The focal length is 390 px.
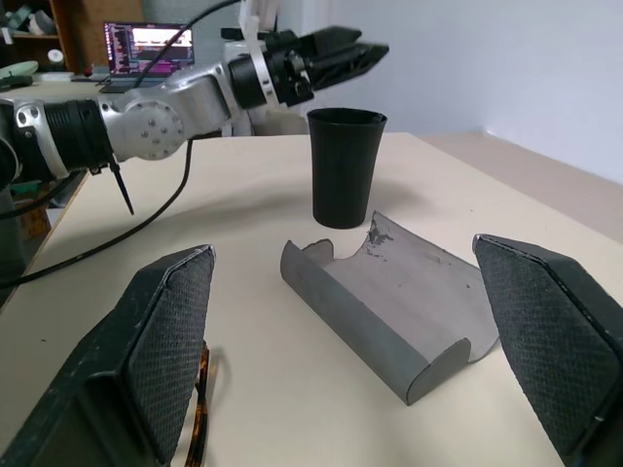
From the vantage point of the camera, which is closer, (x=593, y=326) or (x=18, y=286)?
(x=593, y=326)

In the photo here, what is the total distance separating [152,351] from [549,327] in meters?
0.071

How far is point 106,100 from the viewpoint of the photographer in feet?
1.079

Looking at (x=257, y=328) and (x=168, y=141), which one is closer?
(x=257, y=328)

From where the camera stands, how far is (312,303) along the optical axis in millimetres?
302

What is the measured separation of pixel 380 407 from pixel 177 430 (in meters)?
0.182

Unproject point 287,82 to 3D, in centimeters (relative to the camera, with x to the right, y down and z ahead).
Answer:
(-1.9, -13.1, 34.0)

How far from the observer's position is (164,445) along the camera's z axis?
0.222ft

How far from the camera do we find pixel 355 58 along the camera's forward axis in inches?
13.03

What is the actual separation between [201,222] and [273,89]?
16.7 centimetres

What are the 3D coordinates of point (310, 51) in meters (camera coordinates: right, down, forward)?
(0.001, -0.156, 0.334)

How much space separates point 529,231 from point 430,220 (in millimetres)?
111

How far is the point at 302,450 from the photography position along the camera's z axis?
20.2 centimetres

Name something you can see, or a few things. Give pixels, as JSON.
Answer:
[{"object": "laptop", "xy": [146, 45]}]

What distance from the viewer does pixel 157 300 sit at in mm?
68

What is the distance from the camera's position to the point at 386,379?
240mm

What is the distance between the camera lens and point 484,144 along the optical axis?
78.5 cm

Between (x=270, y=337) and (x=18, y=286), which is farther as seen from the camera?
(x=18, y=286)
